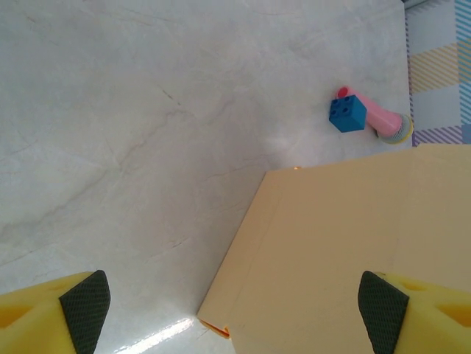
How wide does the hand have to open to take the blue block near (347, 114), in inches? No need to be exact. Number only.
2

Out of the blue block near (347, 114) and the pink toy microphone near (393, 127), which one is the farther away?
pink toy microphone

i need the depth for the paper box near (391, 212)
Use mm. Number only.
169

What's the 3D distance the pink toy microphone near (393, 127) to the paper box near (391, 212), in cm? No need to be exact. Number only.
33

